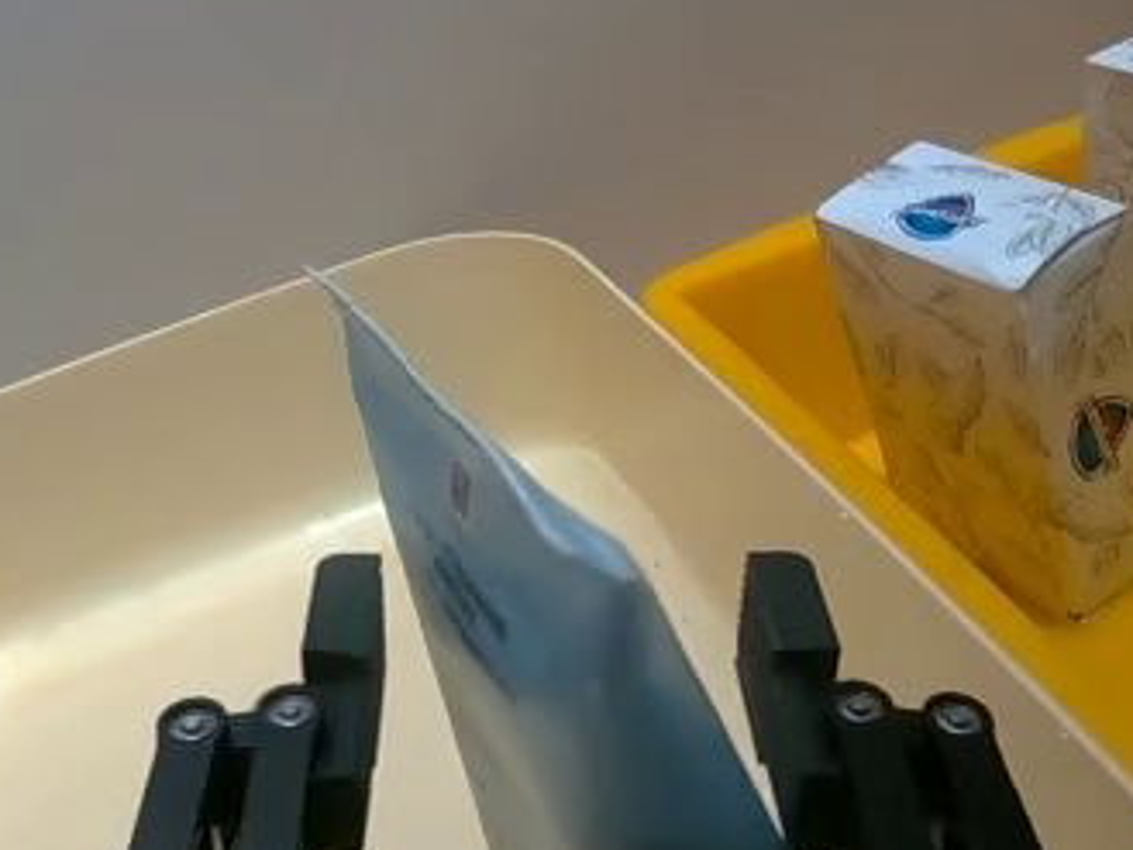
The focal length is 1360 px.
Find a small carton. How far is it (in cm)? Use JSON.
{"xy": [986, 277], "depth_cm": 26.8}
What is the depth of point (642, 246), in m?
0.438
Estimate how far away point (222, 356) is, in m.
0.399
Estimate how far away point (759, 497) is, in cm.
29.5
